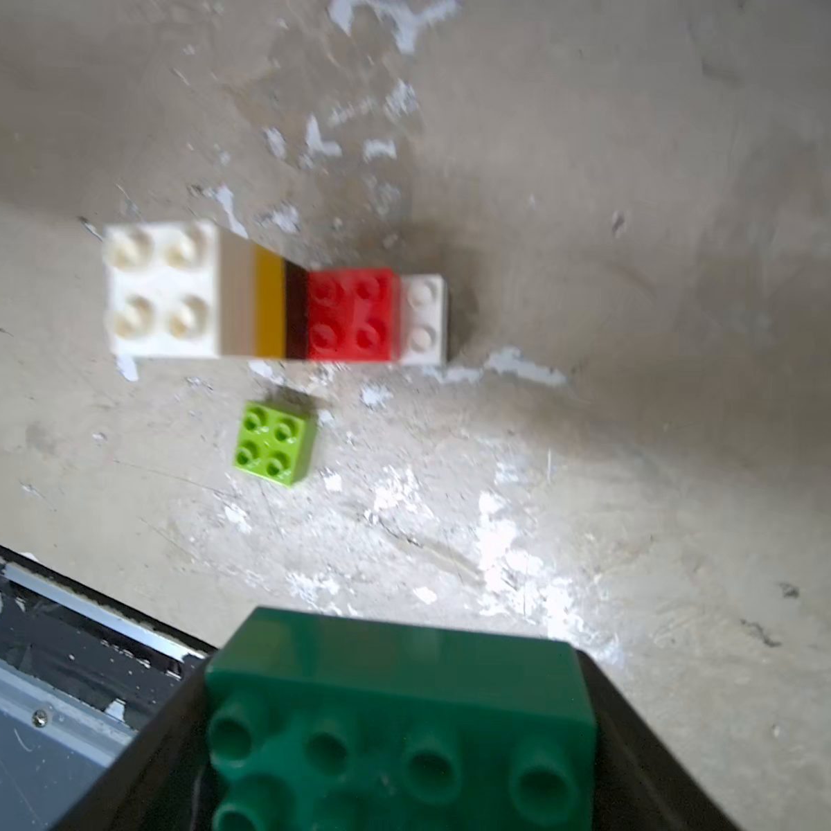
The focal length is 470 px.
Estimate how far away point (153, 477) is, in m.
0.261
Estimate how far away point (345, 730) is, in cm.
7.2
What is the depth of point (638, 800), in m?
0.063
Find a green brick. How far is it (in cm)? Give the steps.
Position in the image: (379, 725)
Edge pixels: (210, 719), (593, 719)
Apparent size = 593 − 210 = 383 px
True size ≈ 6.2 cm
Distance from the camera = focal length × true size ÷ apparent size = 470 × 6.2 ÷ 383 = 7.6 cm
